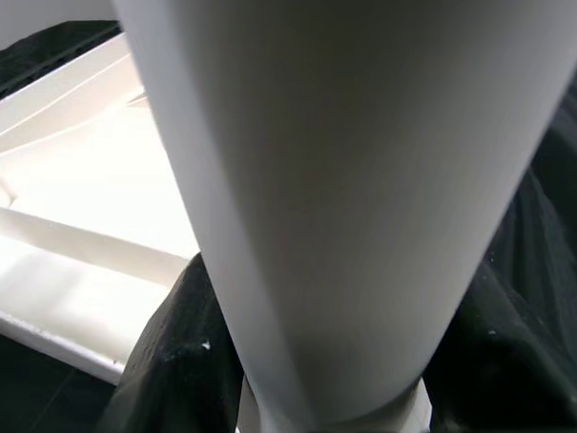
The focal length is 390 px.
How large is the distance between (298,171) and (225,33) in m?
0.018

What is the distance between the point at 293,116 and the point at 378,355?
0.036 meters

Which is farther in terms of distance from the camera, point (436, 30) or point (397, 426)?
point (397, 426)

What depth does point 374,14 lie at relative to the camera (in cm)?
3.8

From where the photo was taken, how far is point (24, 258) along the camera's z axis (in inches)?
8.94

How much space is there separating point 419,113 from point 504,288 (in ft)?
0.120

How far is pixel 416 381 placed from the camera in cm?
6.4

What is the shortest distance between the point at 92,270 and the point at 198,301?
0.182 metres

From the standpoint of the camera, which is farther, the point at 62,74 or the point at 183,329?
the point at 62,74

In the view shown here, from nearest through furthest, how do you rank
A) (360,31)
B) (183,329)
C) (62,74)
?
(360,31)
(183,329)
(62,74)

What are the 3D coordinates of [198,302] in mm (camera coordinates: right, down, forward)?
(-15, 14, 64)

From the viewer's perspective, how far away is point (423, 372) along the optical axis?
6.5cm

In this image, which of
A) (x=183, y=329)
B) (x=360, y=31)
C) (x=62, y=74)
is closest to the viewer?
(x=360, y=31)

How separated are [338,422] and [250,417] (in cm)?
1.8

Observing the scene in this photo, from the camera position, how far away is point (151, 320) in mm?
65

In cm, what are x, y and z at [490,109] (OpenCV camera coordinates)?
(2.4, -1.3, 4.5)

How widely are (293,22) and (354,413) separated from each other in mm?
58

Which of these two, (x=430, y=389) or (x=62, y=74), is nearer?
(x=430, y=389)

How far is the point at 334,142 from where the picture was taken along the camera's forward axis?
0.150 feet

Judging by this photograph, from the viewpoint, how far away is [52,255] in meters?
0.226

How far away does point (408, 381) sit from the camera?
0.204 feet

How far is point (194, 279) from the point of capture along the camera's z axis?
0.224 feet

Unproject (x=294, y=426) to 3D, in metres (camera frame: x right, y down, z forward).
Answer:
(0.001, 0.037, 0.067)
